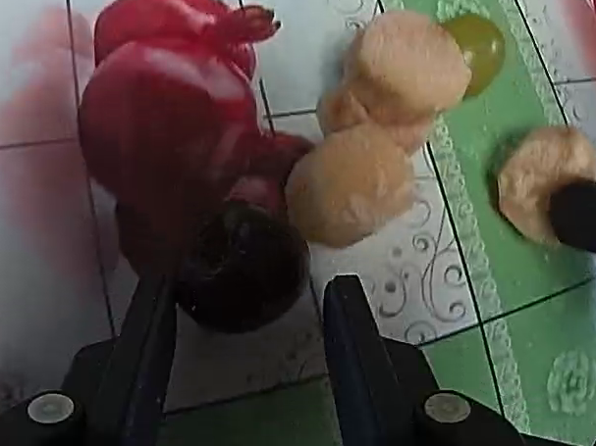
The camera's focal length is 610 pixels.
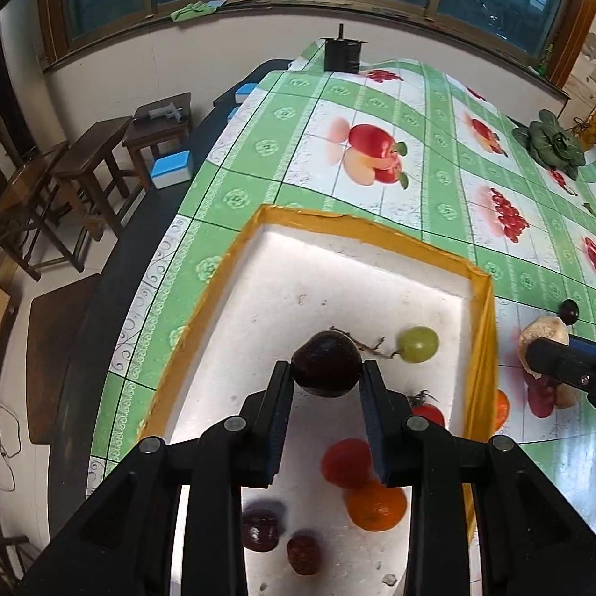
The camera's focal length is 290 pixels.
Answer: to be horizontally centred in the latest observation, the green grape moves left.
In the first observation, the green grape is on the right.
